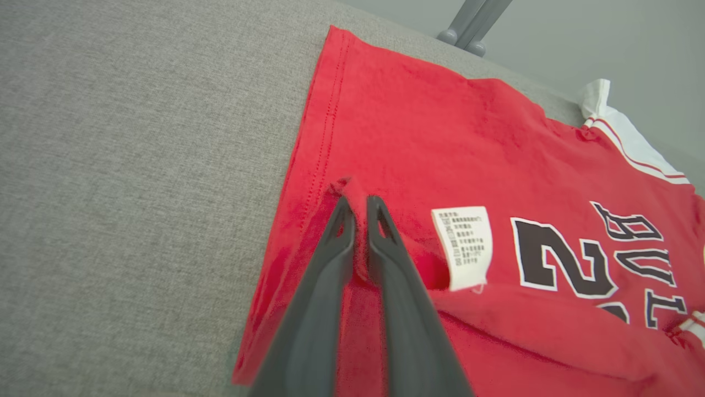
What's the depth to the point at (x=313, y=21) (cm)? 21.6
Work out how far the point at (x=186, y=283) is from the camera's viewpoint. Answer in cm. 11.4
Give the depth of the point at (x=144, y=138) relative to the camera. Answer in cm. 13.5
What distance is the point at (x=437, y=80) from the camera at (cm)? 21.3
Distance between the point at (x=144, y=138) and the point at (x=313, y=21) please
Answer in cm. 15.7
